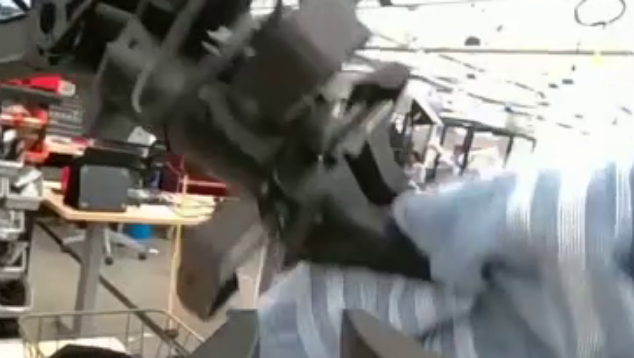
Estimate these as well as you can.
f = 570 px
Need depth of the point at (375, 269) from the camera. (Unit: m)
Maybe 0.274 meters.
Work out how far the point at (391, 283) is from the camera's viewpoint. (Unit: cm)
I'd estimate 27.4 centimeters.
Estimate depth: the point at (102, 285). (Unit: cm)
I'd estimate 348.6 centimeters.
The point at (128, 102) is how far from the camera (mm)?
Looks like 291 millimeters.
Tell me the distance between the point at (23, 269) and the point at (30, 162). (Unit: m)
Somewhere around 0.455 meters.
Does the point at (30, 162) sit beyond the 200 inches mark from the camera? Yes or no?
No
